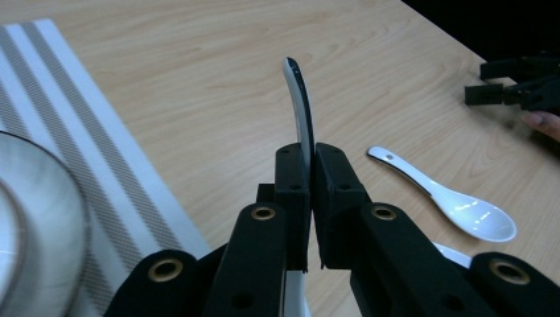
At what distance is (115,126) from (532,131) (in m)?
0.470

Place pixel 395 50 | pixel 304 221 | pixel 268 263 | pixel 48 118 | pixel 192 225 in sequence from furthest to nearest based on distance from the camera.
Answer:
pixel 395 50, pixel 48 118, pixel 192 225, pixel 304 221, pixel 268 263

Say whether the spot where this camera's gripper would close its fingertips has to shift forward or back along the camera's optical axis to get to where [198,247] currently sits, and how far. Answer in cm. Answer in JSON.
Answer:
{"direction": "forward", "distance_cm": 8.3}

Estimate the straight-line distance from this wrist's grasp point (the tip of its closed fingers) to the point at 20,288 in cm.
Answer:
13.2

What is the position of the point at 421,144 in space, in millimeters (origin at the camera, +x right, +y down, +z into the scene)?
(150, -15, 302)

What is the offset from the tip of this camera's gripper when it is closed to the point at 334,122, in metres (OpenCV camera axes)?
(0.046, -0.045, 0.180)

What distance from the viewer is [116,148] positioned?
0.225 metres

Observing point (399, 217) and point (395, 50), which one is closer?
point (399, 217)

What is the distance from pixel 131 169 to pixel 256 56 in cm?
18.7

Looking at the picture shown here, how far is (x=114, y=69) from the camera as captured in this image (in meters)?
0.270

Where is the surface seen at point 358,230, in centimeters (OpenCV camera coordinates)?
(2.0, 1.8, 7.3)

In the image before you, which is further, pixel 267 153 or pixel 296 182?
pixel 267 153

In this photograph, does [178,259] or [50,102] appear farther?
[50,102]

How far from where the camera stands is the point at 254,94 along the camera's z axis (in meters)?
0.291

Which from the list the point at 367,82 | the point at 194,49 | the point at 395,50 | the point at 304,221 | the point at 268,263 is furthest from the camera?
the point at 395,50

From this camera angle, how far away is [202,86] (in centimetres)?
28.2

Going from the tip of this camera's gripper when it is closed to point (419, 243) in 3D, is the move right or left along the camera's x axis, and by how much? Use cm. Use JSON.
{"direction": "right", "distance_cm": 2.0}

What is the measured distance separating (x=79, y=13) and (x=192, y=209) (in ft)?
0.850

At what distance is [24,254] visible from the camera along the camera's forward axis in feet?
0.409

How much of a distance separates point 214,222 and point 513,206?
0.285 m

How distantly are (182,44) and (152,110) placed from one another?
0.100 m

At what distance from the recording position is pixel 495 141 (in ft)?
1.084

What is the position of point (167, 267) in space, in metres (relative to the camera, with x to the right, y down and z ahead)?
(-0.024, 0.023, 0.060)

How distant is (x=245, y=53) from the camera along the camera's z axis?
32.4 cm

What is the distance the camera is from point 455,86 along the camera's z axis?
37.9cm

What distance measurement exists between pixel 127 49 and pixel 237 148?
0.160 m

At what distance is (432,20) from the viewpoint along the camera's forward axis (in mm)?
513
